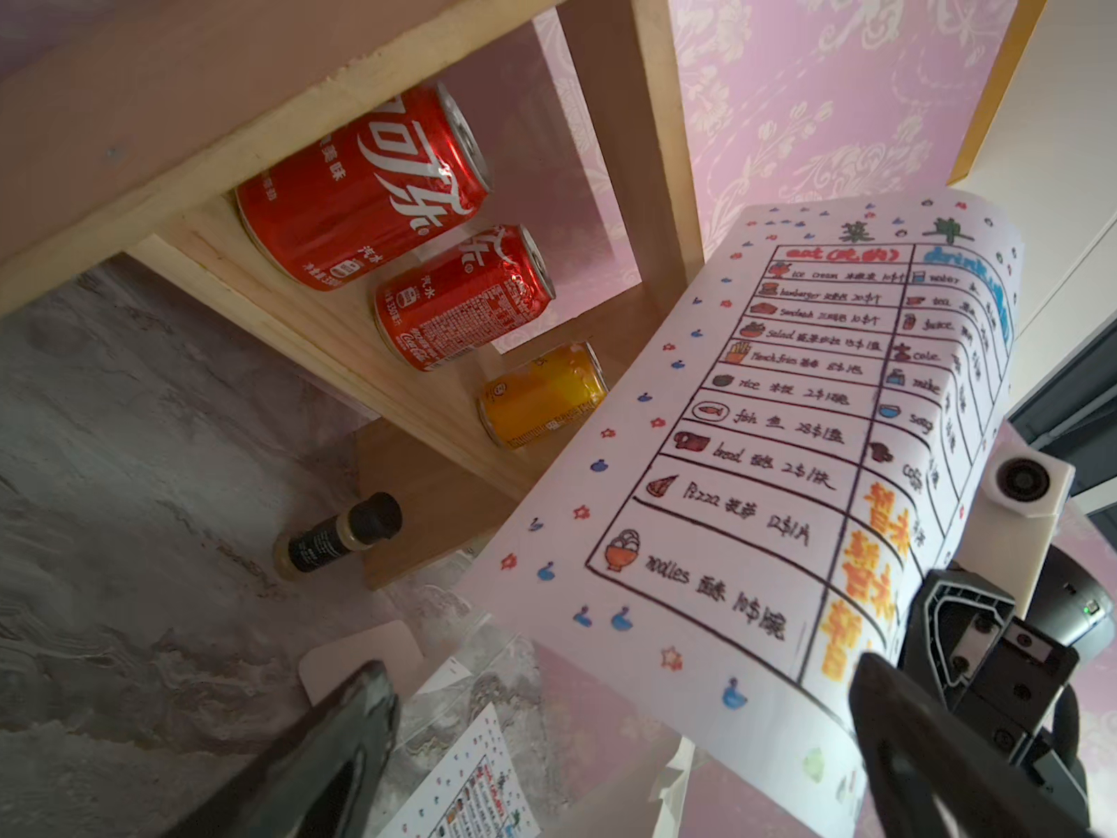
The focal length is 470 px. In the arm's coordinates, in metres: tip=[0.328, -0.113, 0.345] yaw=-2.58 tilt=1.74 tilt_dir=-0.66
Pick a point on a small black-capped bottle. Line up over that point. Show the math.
Small black-capped bottle: at (366, 525)
Going straight down, the gripper lands: left of the picture
Error right in the picture: about -0.036 m, after correcting for the viewing angle (in raw pixels, the point is right of the landing spot)
Error up in the picture: about 0.318 m
Picture right, in the arm's axes = (cos(yaw), sin(yaw)) = (cos(-2.58), sin(-2.58)) = (-0.846, -0.533)
Picture up, in the arm's axes = (-sin(yaw), cos(yaw)) = (0.533, -0.846)
Move = error right * picture right + error up * picture up = -0.036 * (-0.846, -0.533) + 0.318 * (0.533, -0.846) = (0.200, -0.250) m
Goal = tip + move = (0.328, -0.113) + (0.200, -0.250) = (0.528, -0.363) m
Distance to move = sqrt(0.200^2 + (-0.250)^2) = 0.320 m
Lined up before the move (within 0.02 m)? 0.320 >= 0.02, so no
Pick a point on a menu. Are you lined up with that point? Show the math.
Menu: at (715, 554)
Going straight down, the gripper lands: left of the picture
Error right in the picture: about 0.011 m
Error up in the picture: about 0.059 m
Picture right, in the arm's axes = (cos(yaw), sin(yaw)) = (cos(-2.58), sin(-2.58)) = (-0.846, -0.533)
Picture up, in the arm's axes = (-sin(yaw), cos(yaw)) = (0.533, -0.846)
Move = error right * picture right + error up * picture up = 0.011 * (-0.846, -0.533) + 0.059 * (0.533, -0.846) = (0.022, -0.056) m
Goal = tip + move = (0.328, -0.113) + (0.022, -0.056) = (0.350, -0.169) m
Distance to move = sqrt(0.022^2 + (-0.056)^2) = 0.060 m
Lined up (within 0.02 m)? 0.060 >= 0.02, so no
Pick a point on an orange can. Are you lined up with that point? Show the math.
Orange can: at (538, 397)
Going straight down, the gripper lands: left of the picture
Error right in the picture: about -0.066 m, after correcting for the viewing angle (in raw pixels, the point is right of the landing spot)
Error up in the picture: about 0.330 m
Picture right, in the arm's axes = (cos(yaw), sin(yaw)) = (cos(-2.58), sin(-2.58)) = (-0.846, -0.533)
Picture up, in the arm's axes = (-sin(yaw), cos(yaw)) = (0.533, -0.846)
Move = error right * picture right + error up * picture up = -0.066 * (-0.846, -0.533) + 0.330 * (0.533, -0.846) = (0.232, -0.244) m
Goal = tip + move = (0.328, -0.113) + (0.232, -0.244) = (0.560, -0.357) m
Distance to move = sqrt(0.232^2 + (-0.244)^2) = 0.337 m
Lined up (within 0.02 m)? 0.337 >= 0.02, so no
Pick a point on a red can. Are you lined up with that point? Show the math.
Red can: at (482, 289)
Going straight down, the gripper lands: left of the picture
Error right in the picture: about -0.137 m, after correcting for the viewing angle (in raw pixels, the point is right of the landing spot)
Error up in the picture: about 0.221 m
Picture right, in the arm's axes = (cos(yaw), sin(yaw)) = (cos(-2.58), sin(-2.58)) = (-0.846, -0.533)
Picture up, in the arm's axes = (-sin(yaw), cos(yaw)) = (0.533, -0.846)
Move = error right * picture right + error up * picture up = -0.137 * (-0.846, -0.533) + 0.221 * (0.533, -0.846) = (0.234, -0.114) m
Goal = tip + move = (0.328, -0.113) + (0.234, -0.114) = (0.562, -0.227) m
Distance to move = sqrt(0.234^2 + (-0.114)^2) = 0.260 m
Lined up (within 0.02 m)? 0.260 >= 0.02, so no
